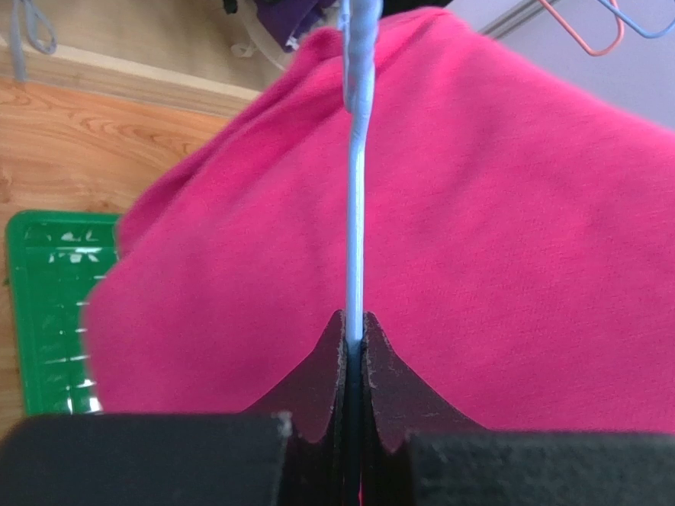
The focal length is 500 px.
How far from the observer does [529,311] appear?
6.13 inches

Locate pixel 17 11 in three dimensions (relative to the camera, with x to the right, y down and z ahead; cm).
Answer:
(-28.4, -21.5, 44.9)

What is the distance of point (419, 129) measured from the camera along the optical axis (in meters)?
0.19

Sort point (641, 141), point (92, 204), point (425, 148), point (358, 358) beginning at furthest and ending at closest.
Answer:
point (92, 204) → point (425, 148) → point (641, 141) → point (358, 358)

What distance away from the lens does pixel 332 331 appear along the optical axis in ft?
0.40

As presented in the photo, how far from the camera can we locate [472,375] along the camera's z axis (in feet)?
0.52

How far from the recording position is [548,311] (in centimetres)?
15.3

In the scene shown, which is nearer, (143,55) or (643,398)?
(643,398)

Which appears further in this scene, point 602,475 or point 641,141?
point 641,141

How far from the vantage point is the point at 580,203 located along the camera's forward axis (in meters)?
0.16

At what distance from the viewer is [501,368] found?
0.15m

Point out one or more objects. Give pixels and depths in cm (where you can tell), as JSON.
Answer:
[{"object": "green tray", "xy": [46, 322], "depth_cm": 45.9}, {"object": "hanger", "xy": [357, 231]}]

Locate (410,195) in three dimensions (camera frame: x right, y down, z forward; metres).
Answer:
(0.028, -0.022, 0.187)

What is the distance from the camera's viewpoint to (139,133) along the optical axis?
1.921ft

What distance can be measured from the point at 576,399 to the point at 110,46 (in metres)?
0.63

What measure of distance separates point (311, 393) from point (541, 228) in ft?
0.36

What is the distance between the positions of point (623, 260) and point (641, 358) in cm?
3.0

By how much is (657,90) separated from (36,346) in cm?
93.7
